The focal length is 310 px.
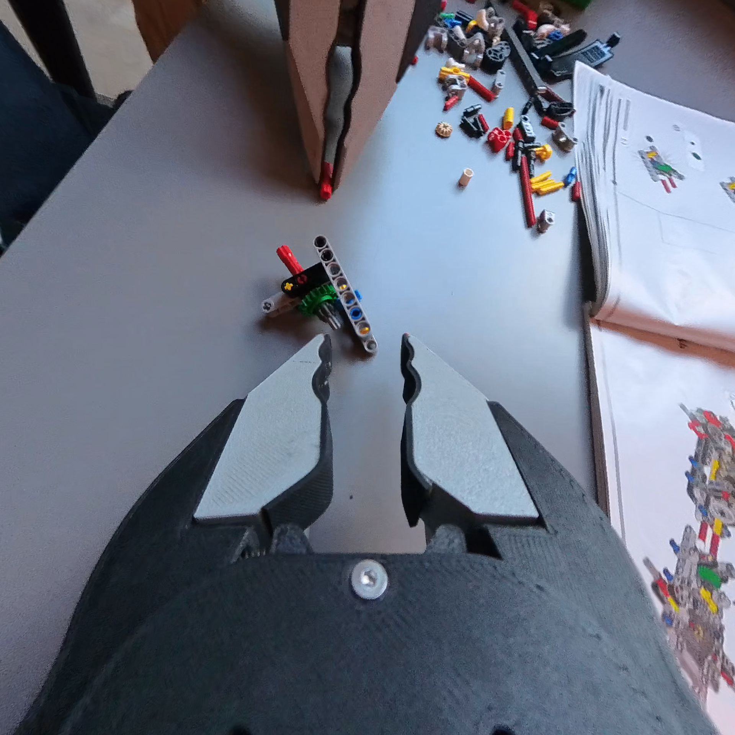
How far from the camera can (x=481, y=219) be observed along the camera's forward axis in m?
0.220

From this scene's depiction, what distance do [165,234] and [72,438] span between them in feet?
0.381

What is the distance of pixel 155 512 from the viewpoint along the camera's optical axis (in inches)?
2.48

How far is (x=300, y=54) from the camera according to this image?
16.0 cm

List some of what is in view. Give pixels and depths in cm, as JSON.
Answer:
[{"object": "small assembly", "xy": [322, 294], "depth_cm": 15.6}, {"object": "open instruction booklet", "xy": [656, 199], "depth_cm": 24.5}]

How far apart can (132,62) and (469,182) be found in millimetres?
1531

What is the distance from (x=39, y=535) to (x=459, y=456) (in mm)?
175

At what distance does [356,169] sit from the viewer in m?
0.214

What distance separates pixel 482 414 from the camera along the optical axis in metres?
0.089

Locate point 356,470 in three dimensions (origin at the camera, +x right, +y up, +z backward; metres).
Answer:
(-0.006, -0.053, -0.157)

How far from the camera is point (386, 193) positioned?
0.213m

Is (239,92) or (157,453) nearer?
(157,453)

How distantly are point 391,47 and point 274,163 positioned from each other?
0.300ft

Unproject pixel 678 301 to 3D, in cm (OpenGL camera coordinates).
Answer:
(20.4, 4.3, -20.3)

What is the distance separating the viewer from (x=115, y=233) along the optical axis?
0.172 m

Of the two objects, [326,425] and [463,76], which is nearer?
[326,425]

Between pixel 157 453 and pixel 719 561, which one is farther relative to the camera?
pixel 719 561

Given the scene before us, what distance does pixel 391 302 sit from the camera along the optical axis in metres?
0.189
